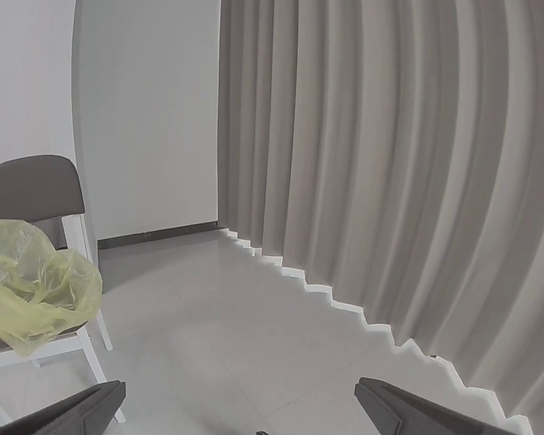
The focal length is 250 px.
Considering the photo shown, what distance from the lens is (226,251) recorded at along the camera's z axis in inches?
80.77

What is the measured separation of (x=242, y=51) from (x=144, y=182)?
4.329ft

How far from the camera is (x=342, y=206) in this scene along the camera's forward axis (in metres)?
1.335

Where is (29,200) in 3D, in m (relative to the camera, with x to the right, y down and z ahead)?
(-0.762, -0.089, 0.571)

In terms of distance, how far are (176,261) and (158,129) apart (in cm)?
110.4

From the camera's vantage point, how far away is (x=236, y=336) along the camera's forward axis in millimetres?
1042

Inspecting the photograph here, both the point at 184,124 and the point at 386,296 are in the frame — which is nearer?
the point at 386,296

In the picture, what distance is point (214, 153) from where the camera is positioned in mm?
2248

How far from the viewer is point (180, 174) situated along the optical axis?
2.093 m

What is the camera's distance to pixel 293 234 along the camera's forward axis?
1603mm

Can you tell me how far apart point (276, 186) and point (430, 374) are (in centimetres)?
138.0

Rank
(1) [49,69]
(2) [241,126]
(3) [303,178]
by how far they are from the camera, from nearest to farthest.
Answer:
(1) [49,69]
(3) [303,178]
(2) [241,126]

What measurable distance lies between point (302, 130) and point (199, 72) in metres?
1.247

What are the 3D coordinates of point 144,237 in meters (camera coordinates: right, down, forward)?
(-1.116, 0.151, 1.990)

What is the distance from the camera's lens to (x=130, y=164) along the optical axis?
1812 mm

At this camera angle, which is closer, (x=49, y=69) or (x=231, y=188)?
(x=49, y=69)

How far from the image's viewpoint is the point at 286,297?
142.1 centimetres

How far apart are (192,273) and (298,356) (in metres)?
0.964

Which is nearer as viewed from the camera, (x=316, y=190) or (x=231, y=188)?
(x=316, y=190)

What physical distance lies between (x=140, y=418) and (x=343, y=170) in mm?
1407

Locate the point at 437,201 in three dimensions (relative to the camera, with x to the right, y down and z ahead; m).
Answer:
(0.636, -0.079, 0.879)

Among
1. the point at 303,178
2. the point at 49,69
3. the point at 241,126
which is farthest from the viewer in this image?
the point at 241,126

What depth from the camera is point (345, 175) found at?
1.309m
